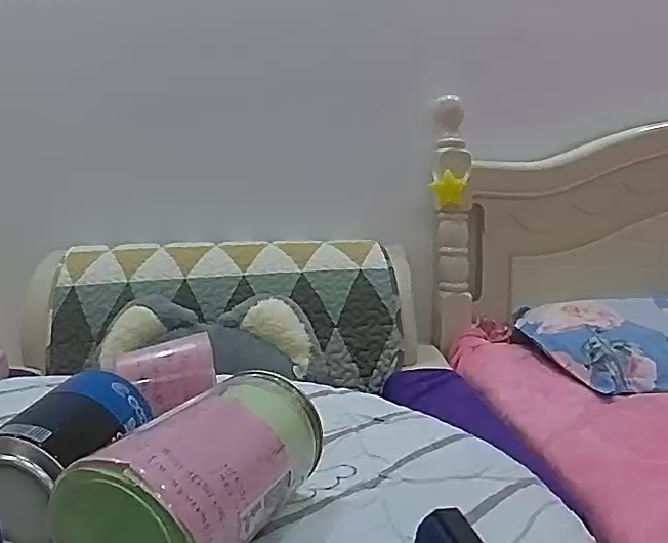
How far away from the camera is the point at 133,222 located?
4.265ft

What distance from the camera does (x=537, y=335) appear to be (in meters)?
1.18

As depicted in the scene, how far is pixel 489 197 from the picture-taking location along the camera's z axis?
4.299ft

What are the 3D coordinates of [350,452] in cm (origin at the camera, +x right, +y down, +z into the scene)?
(1.2, 10.8, 37.2)

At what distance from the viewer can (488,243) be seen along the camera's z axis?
1.34 m

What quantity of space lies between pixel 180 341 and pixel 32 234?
40.89 inches

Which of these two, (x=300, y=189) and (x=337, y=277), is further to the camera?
(x=300, y=189)

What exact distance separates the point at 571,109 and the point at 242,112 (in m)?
0.74

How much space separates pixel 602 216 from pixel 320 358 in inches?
29.70

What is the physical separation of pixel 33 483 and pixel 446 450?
24.3 cm

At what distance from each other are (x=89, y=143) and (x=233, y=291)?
47.2cm

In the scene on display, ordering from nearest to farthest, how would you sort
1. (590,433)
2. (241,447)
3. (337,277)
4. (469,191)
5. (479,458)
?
(241,447) < (479,458) < (590,433) < (337,277) < (469,191)

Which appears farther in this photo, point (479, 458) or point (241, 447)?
point (479, 458)

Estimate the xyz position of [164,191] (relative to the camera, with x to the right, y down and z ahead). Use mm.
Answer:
(-351, -174, 1297)

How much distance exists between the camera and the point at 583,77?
52.98 inches

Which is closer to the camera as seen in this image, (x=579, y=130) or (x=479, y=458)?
(x=479, y=458)

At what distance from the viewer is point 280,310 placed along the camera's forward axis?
1076mm

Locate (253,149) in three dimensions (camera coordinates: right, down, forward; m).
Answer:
(-0.161, -0.257, 1.301)

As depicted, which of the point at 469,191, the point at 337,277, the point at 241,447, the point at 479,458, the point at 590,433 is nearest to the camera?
the point at 241,447

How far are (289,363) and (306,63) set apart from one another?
64.6 cm

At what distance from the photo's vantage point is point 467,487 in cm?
32.0

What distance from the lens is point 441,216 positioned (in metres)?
1.32

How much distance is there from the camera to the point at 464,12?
1.30 metres
